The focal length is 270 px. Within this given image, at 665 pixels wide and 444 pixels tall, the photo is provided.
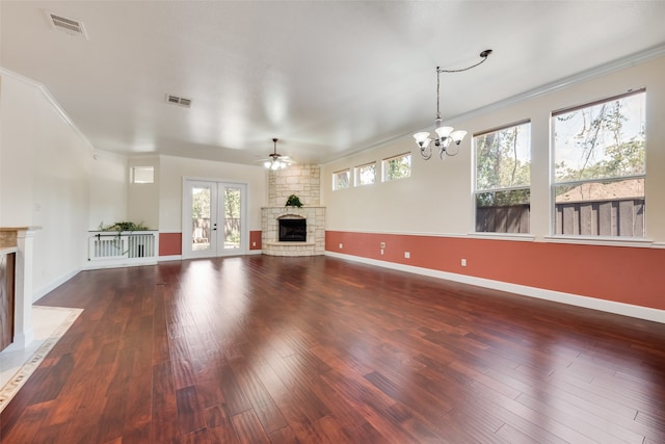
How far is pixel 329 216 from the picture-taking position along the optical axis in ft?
28.0

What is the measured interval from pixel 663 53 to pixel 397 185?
3.96m

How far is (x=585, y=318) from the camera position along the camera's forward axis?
3057 millimetres

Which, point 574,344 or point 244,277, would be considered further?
point 244,277

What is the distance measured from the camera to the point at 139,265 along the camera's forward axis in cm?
661

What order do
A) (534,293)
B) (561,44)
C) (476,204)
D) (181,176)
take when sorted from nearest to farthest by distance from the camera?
(561,44), (534,293), (476,204), (181,176)

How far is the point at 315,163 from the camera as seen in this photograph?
8.68 meters

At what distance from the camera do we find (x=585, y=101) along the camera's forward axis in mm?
3449

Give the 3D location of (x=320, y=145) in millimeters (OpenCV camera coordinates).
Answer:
(-289, -1863, 6438)

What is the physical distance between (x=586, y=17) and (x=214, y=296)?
5.24 metres

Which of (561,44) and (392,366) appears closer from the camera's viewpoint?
(392,366)

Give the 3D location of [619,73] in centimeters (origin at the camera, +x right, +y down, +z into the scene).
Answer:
(346, -179, 320)

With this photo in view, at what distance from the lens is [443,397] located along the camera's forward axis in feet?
5.59

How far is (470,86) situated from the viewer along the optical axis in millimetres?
3654

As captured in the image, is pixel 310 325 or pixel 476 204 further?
pixel 476 204

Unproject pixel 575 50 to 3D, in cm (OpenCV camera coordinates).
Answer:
(266, -188, 291)

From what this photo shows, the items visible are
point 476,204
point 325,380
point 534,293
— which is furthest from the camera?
point 476,204

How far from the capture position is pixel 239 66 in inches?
122

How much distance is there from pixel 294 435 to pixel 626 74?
500 centimetres

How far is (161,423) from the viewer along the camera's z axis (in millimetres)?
1466

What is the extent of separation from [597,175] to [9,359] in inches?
250

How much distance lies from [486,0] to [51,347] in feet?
15.6

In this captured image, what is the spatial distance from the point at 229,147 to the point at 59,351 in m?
5.18
